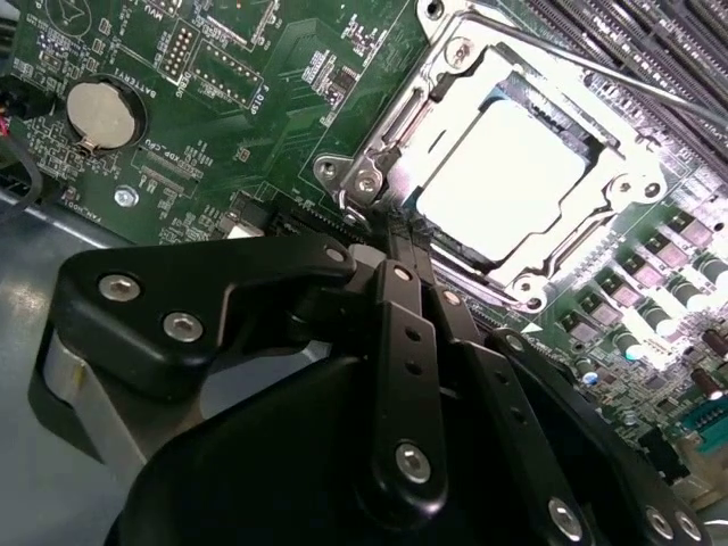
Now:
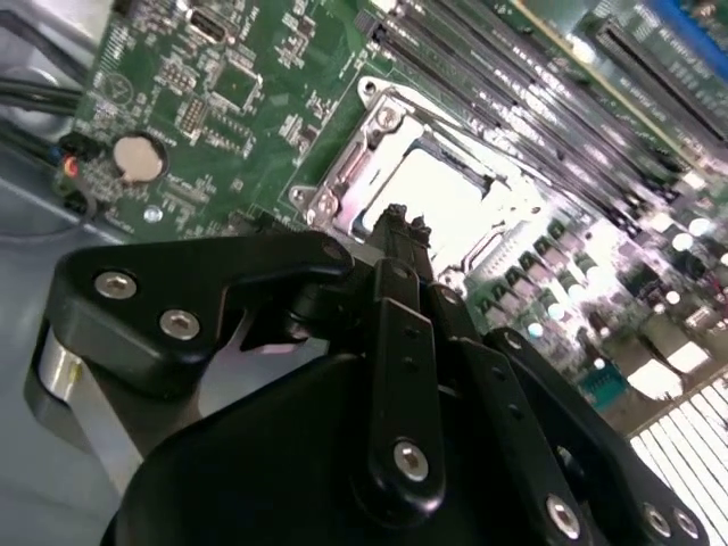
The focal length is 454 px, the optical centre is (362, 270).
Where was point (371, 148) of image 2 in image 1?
[434, 99]
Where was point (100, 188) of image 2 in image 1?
[53, 160]
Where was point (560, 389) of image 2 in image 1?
on the gripper
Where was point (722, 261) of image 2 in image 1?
out of view
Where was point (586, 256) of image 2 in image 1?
[709, 254]
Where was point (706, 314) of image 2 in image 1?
out of view
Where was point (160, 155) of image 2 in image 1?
[134, 111]
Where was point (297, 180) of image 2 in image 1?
[326, 147]
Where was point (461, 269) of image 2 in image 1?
[543, 271]
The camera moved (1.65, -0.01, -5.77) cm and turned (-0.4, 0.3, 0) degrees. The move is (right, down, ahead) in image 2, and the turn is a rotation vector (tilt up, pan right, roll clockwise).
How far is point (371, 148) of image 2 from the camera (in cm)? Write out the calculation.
Same point in image 1: (434, 99)
Lens distortion: small
With the camera's turn undone = (434, 99) rotated by (0.4, -0.3, 0) degrees = (432, 96)
Shift in x = 432 - 371 = 61 px
Pixels from centre = 432 - 362 = 70 px
Depth = (focal length · move right - pixels from centre · move ahead) / shift = (454 · 1.65 - 70 · (-5.77)) / 61 = (749.1 - (-403.9)) / 61 = 1153 / 61 = 18.9 cm
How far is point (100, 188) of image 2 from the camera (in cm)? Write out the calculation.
Same point in image 1: (53, 160)
Lens distortion: small
With the camera's turn undone = (53, 160) rotated by (0.4, -0.3, 0) degrees = (49, 156)
Shift in x = 49 - 100 = -51 px
Pixels from centre = 49 - 362 = -313 px
Depth = (focal length · move right - pixels from centre · move ahead) / shift = (454 · 1.65 - (-313) · (-5.77)) / (-51) = (749.1 - 1806.01) / (-51) = -1056.91 / (-51) = 20.7 cm
